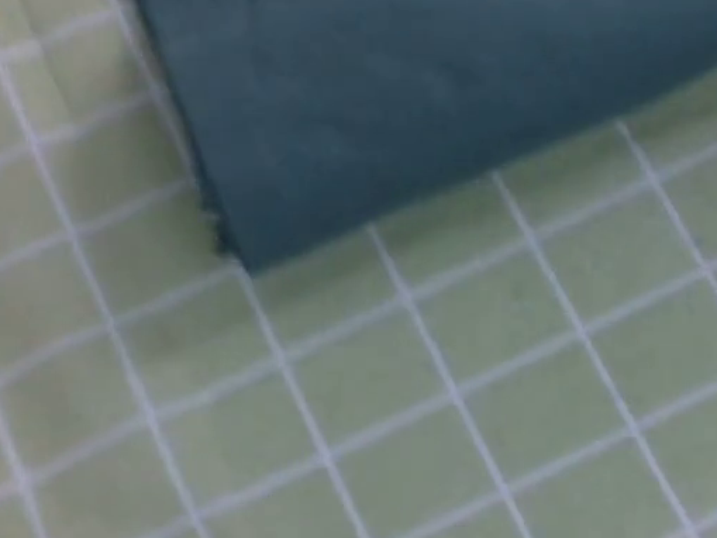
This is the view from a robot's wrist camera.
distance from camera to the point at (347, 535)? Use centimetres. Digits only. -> 41.6
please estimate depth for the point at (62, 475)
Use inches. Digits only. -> 17.1
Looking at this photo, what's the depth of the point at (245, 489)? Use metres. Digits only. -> 0.425
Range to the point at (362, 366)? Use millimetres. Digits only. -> 434
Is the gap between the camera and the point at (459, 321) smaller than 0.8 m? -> Yes.
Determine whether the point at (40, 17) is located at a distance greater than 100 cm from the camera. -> No.
